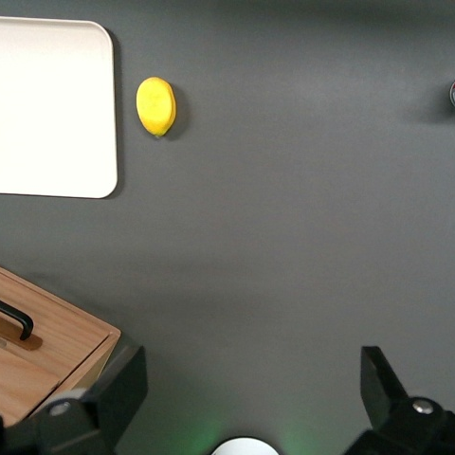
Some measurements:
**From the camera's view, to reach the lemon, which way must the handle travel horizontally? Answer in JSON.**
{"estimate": "right"}

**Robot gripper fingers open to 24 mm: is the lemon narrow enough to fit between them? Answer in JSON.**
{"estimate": false}

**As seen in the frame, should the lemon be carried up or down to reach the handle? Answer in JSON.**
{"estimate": "down"}

